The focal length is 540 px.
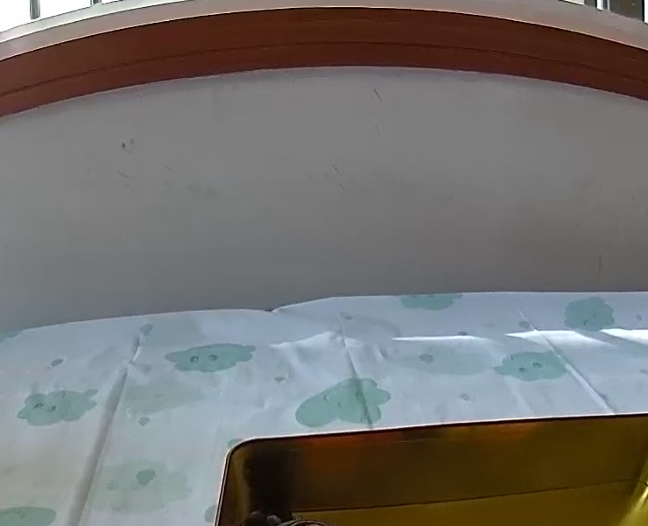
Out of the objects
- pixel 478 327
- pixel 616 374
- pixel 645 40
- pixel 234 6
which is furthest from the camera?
pixel 645 40

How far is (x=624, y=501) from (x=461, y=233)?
40.7 cm

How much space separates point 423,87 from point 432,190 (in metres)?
0.117

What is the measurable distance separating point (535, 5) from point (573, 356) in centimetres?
49.8

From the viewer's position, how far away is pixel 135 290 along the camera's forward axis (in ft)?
1.975

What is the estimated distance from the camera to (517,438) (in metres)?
0.238

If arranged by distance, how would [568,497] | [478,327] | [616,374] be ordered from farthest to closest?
1. [478,327]
2. [616,374]
3. [568,497]

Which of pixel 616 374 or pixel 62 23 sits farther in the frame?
pixel 62 23

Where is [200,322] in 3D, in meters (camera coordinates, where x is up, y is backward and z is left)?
(-0.050, -0.457, 0.107)

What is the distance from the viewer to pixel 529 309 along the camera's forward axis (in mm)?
473

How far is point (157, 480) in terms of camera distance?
0.272 meters

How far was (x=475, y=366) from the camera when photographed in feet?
1.262

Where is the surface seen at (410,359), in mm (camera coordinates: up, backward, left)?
(-71, -394, -65)

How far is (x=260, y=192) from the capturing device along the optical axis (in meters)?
0.586

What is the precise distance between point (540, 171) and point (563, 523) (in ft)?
1.519

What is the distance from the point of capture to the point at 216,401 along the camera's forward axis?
347 millimetres

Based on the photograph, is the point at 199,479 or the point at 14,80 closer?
the point at 199,479

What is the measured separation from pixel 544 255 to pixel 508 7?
0.333 meters

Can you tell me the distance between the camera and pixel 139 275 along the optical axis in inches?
23.55

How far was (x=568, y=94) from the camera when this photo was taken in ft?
1.895

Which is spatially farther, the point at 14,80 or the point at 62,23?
the point at 62,23

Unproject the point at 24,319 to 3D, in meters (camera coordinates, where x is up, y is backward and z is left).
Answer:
(-0.051, -0.597, 0.371)

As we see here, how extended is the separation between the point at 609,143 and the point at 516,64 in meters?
0.157
